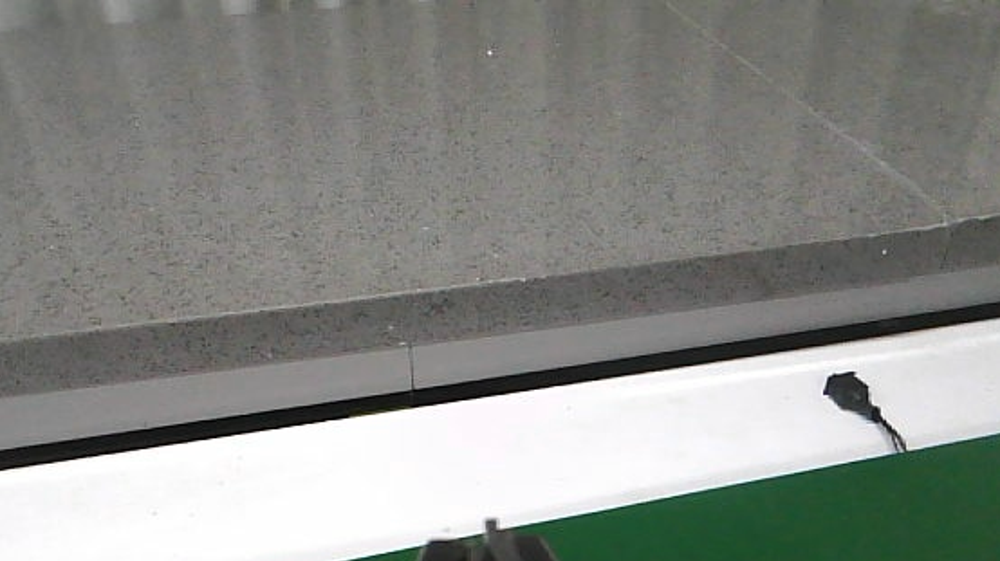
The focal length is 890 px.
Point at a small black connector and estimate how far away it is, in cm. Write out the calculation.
Location: (847, 388)
Opposite edges: (831, 377), (900, 432)
Size in the image = √((900 − 831)² + (432 − 377)²) = 88 px
Real size ≈ 5.8 cm
Distance = focal length × real size / size in the image = 890 × 5.8 / 88 = 58.7 cm
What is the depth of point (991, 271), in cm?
63.5
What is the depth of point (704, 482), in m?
0.56
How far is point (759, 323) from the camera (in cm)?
64.0
